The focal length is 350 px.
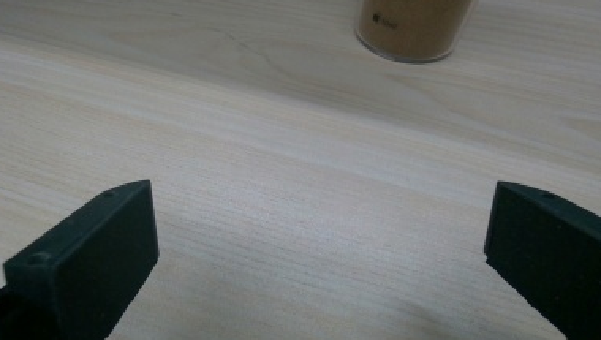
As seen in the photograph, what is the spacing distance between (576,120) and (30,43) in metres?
0.302

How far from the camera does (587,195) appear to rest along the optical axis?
150 mm

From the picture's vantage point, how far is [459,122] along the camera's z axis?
6.82 inches

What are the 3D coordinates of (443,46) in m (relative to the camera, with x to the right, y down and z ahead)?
(0.082, -0.071, 0.198)

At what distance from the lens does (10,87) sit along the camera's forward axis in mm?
169

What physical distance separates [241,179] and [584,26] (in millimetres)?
263

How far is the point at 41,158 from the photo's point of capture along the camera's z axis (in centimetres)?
14.3

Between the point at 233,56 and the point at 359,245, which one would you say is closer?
the point at 359,245

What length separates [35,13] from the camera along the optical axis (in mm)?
214

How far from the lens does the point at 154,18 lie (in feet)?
0.714

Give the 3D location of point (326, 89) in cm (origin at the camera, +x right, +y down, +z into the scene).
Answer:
(1.4, -4.3, 18.3)

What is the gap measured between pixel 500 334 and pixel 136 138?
0.524ft

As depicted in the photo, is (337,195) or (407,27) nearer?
(337,195)

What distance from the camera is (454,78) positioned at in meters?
0.196

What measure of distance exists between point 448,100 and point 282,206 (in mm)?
110

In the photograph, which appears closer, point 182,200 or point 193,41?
point 182,200

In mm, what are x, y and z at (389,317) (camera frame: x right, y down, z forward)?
(29, 48, 113)

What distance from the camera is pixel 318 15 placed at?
232mm

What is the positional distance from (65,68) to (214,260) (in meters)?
0.143

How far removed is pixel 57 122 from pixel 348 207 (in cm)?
13.9

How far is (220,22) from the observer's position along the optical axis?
0.717 feet
